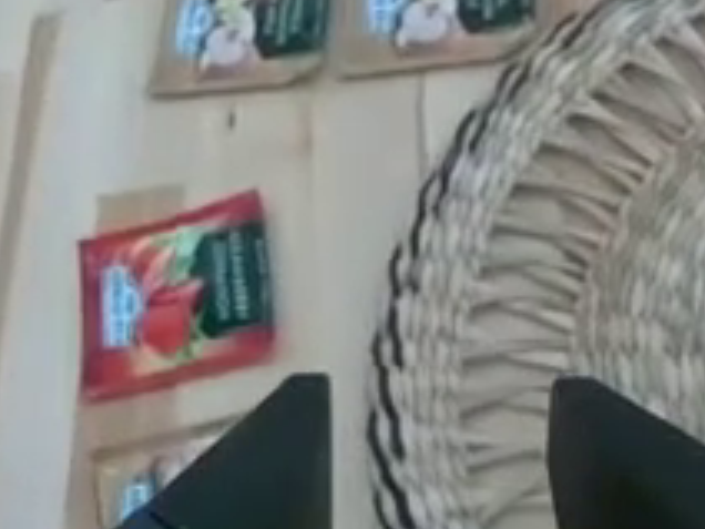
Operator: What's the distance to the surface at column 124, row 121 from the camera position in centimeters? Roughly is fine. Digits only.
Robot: 44
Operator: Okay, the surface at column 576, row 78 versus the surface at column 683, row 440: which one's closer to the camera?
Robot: surface at column 683, row 440
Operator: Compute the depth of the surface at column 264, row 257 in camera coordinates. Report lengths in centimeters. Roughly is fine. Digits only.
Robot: 39
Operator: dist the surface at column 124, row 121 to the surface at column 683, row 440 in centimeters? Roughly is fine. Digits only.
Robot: 37
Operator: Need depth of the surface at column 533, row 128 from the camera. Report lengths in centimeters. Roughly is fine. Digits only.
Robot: 37
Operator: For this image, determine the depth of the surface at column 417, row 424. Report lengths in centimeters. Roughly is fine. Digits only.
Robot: 34
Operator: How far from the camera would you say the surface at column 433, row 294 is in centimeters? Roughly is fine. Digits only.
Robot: 36
